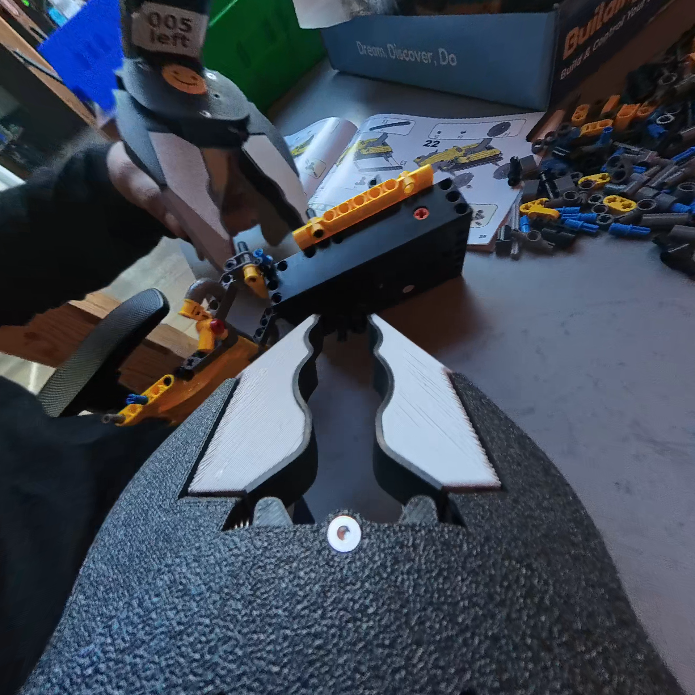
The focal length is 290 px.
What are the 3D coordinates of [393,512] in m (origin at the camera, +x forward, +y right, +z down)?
(0.141, 0.022, 0.080)

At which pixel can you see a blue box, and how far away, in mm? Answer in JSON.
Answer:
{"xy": [440, 56], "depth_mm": 246}

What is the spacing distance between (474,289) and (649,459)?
0.11 m

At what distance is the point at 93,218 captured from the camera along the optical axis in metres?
0.25

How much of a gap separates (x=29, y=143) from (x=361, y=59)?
715.9 centimetres

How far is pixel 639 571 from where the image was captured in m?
0.10

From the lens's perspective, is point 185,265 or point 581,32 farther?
point 185,265

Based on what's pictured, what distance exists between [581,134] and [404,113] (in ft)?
0.54

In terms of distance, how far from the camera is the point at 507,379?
146mm

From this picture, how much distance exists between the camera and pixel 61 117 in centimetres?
470.6

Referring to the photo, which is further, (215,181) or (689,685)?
(215,181)

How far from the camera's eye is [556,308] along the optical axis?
0.15m

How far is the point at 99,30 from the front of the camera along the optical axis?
0.52 metres

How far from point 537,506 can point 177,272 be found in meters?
2.15

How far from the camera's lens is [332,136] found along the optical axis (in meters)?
0.29

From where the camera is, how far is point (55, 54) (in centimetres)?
50.8

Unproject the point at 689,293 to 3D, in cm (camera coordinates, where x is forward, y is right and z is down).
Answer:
(13.0, 15.3, -2.4)

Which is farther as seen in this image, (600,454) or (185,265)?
(185,265)

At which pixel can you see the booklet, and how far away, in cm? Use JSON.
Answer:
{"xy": [413, 150], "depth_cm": 24.6}
